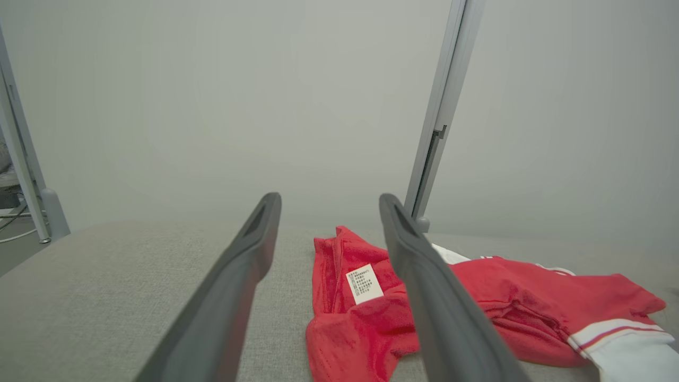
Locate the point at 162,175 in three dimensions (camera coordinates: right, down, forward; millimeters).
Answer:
(-463, -17, 673)

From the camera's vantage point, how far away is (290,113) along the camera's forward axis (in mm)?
619

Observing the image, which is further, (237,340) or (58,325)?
(58,325)

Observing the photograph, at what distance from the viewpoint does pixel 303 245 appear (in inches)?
14.71

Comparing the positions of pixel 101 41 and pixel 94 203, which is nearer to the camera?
pixel 101 41

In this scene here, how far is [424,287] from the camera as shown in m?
0.07

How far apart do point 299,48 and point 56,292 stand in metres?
0.56

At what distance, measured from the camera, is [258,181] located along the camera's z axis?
68.3 centimetres

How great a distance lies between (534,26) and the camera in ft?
1.83

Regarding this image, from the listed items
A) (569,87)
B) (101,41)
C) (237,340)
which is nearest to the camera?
(237,340)

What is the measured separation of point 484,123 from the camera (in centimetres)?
64.1

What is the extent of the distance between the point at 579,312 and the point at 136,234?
0.55 m

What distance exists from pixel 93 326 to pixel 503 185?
2.765 ft

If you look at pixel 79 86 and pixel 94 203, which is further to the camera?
pixel 94 203

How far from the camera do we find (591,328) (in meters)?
0.23

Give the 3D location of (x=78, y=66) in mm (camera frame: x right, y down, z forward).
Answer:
(-599, -267, 566)

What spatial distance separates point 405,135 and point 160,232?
1.779ft

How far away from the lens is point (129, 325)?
0.23 metres

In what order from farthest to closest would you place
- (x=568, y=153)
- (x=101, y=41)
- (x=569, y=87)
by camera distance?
(x=568, y=153) → (x=569, y=87) → (x=101, y=41)

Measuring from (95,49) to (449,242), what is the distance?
2.755 ft

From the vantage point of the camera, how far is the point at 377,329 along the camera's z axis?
0.744 ft

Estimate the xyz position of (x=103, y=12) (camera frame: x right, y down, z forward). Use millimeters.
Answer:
(-508, -365, 528)

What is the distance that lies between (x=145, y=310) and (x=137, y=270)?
72 mm
